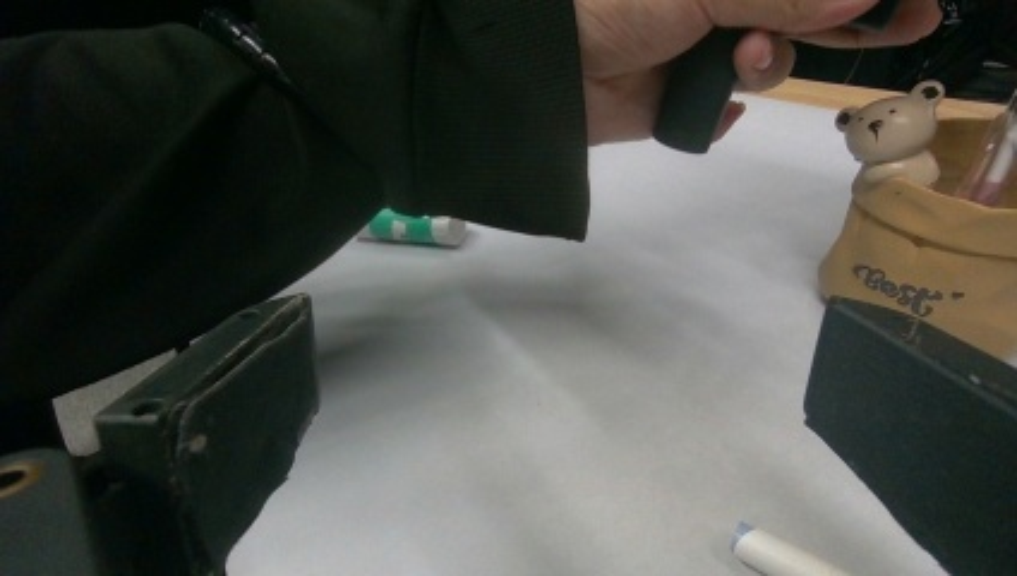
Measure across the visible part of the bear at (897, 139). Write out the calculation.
Actual size ≈ 3.0 cm
Edges: (888, 100), (908, 179)
Size in pixels = √((908 - 888)² + (179 - 100)²) = 81 px
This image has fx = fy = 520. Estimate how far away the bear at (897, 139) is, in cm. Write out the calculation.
Distance = focal length · actual size / size in pixels = 520 · 3.0 / 81 = 19.3 cm
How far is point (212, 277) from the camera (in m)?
0.191
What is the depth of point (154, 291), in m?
0.184
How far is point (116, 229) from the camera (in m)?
0.170
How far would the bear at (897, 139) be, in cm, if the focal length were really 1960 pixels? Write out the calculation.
Distance = focal length · actual size / size in pixels = 1960 · 3.0 / 81 = 72.6 cm
